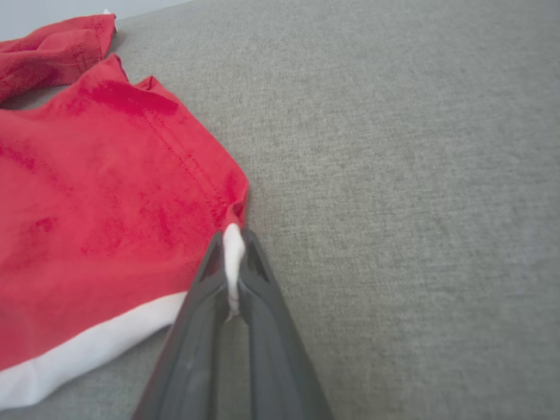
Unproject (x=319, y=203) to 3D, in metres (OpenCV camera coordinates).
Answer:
(0.015, -0.002, 0.108)

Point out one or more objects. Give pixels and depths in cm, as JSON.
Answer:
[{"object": "leg hem", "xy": [233, 257], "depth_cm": 8.6}]

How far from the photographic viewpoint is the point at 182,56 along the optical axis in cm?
18.7

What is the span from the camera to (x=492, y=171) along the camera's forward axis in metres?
0.11

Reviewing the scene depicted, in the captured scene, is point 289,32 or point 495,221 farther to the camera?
point 289,32

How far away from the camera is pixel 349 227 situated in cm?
10.1

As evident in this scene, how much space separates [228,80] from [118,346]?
0.14 metres

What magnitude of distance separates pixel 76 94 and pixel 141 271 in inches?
4.63

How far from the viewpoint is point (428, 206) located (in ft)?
0.33

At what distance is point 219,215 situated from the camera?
0.349 ft

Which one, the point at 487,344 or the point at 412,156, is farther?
the point at 412,156

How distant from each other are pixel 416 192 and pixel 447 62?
0.08 meters

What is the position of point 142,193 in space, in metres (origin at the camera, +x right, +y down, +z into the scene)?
(-0.057, -0.007, 0.114)

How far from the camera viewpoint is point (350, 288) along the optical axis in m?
0.09

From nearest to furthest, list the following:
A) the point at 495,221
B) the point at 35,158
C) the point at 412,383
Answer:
the point at 412,383 → the point at 495,221 → the point at 35,158

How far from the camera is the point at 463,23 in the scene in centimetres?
16.4

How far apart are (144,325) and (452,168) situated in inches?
4.72

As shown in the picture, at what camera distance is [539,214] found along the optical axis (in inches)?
3.78
